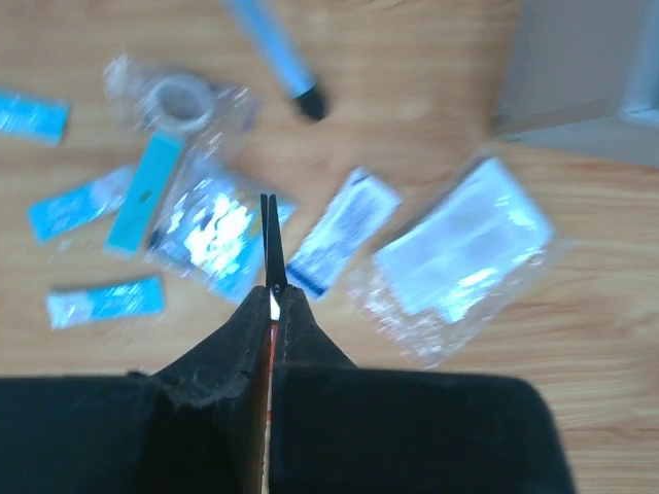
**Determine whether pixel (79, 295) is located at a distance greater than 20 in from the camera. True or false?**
False.

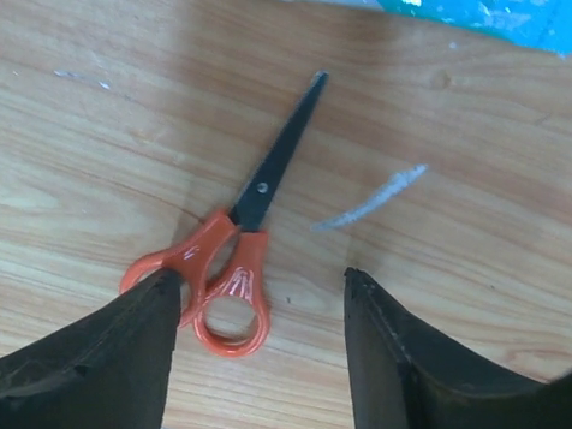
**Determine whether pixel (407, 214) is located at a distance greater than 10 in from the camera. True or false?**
False.

